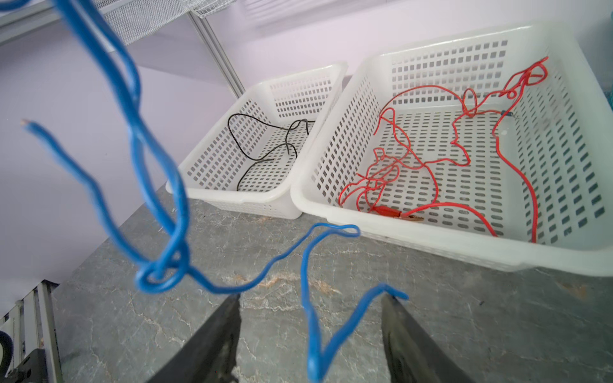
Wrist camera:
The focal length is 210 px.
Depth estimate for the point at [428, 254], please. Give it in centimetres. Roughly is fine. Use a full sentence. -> Measured from the camera, the point at [428, 254] is 26 centimetres away.
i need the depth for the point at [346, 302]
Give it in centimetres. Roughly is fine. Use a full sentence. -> The camera sees the point at [346, 302] at a depth of 25 centimetres.
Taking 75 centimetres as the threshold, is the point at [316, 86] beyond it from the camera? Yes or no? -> No
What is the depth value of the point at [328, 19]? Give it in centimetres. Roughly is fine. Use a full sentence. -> Relative to the camera, the point at [328, 19] sits at a depth of 49 centimetres.
